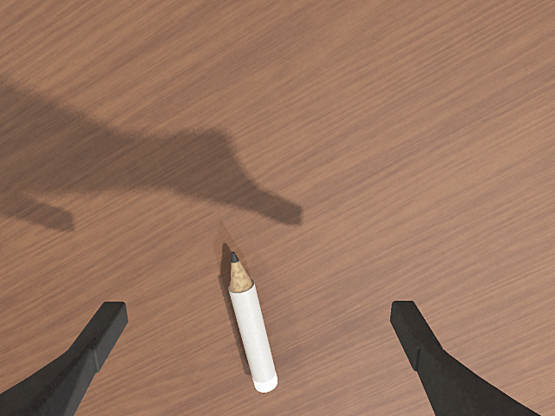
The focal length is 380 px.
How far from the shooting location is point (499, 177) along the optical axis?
0.630 feet

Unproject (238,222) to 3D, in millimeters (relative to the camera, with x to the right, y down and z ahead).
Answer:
(-20, 7, 194)

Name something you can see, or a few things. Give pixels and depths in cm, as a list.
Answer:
- marker (251, 327): 20.1 cm

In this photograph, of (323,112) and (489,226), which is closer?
(323,112)

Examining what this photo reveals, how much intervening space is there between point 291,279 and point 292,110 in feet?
0.294

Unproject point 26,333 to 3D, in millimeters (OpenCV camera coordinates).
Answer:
(-139, 69, 211)

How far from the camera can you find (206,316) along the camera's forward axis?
0.701 ft

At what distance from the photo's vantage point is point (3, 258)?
0.194 metres

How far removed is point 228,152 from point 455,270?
5.47 inches

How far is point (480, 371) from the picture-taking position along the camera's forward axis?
0.239 meters

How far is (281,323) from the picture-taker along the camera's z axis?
0.715 feet

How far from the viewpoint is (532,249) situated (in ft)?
0.684

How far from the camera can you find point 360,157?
0.605 feet

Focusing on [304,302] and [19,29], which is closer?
[19,29]

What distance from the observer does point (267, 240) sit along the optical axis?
0.650 feet

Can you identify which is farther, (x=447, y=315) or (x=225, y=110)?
(x=447, y=315)

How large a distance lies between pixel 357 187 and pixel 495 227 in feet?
0.259

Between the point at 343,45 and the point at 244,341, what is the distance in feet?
0.509
